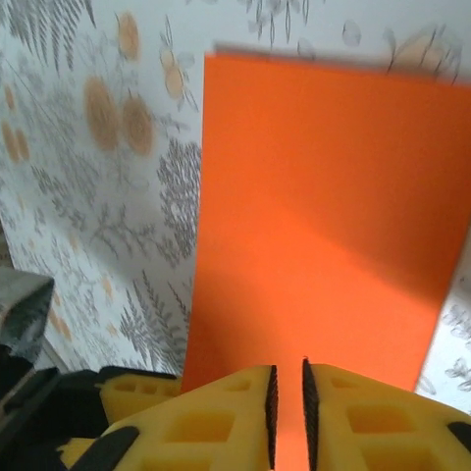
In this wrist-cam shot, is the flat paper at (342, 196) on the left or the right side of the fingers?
right
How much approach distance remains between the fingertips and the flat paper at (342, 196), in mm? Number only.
39
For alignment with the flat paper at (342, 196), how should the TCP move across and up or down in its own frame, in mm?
right 16, up 34
